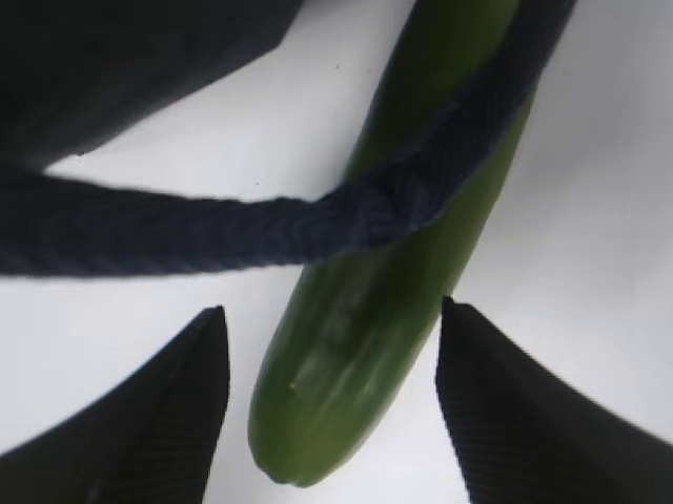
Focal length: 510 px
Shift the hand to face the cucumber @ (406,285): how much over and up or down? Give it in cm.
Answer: 2.0 cm to the right and 0.3 cm up
